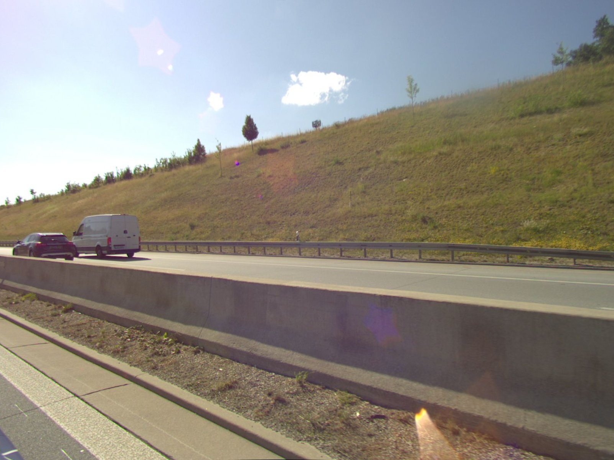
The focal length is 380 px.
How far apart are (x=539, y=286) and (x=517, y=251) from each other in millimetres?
6185

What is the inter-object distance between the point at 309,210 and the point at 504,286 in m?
19.9

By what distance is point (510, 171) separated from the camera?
2318 cm

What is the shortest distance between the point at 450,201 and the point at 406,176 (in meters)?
6.85

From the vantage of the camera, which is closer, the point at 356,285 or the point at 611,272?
the point at 356,285

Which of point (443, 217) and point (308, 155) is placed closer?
point (443, 217)

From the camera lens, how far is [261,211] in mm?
31654

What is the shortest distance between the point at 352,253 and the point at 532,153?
13.9 metres

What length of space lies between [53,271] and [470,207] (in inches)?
752

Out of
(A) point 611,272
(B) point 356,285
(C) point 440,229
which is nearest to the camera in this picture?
(B) point 356,285

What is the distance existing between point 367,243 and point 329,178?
17099 millimetres

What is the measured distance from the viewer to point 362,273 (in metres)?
12.0

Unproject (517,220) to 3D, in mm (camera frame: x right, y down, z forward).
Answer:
(9576, -425, 18165)

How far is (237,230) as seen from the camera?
1164 inches

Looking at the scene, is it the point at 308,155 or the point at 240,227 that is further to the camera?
the point at 308,155

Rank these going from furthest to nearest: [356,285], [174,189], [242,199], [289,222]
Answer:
[174,189]
[242,199]
[289,222]
[356,285]

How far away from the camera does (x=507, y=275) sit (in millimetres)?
11163

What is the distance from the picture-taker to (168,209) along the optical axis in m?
44.9

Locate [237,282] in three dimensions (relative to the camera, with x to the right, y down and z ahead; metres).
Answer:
(-1.85, 1.37, 10.12)

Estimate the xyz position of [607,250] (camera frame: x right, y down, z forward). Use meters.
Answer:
(10.74, 0.71, 14.48)

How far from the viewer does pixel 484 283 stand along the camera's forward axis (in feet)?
31.5

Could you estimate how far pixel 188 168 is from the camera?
6840 cm

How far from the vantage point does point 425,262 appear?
16248mm
